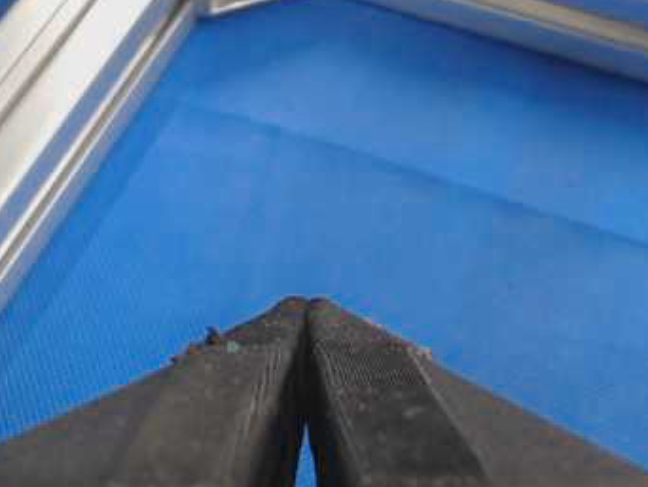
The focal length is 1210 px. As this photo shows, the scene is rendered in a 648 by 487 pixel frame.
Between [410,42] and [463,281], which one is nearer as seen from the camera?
[463,281]

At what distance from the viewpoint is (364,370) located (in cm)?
11.3

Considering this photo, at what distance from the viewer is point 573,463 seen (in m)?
0.08

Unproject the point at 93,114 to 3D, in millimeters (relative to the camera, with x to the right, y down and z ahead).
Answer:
(-54, -30, 283)

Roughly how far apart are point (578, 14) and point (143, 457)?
255 millimetres

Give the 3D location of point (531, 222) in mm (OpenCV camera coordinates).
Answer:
(48, -5, 284)

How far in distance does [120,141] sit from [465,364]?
0.10 m

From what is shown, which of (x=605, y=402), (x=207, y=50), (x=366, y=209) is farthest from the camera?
(x=207, y=50)

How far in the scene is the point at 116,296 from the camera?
26.1 cm

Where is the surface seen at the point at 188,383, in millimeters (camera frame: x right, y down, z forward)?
(-12, 12, 106)

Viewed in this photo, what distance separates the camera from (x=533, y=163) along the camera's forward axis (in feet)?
0.97

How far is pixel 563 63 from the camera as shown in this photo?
321mm

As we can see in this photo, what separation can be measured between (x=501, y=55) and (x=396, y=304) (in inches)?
3.54

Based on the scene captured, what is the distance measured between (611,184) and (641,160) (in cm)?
1.2

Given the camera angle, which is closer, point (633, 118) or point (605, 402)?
point (605, 402)

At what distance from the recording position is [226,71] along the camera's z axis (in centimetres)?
31.0

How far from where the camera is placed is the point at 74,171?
0.27 meters

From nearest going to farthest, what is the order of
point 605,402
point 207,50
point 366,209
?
point 605,402, point 366,209, point 207,50

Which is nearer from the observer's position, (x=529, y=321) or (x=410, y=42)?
(x=529, y=321)

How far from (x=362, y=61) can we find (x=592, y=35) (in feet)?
0.19

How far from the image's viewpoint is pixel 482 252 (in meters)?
0.28

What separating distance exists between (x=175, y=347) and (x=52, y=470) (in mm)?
174

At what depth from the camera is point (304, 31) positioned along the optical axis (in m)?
0.32
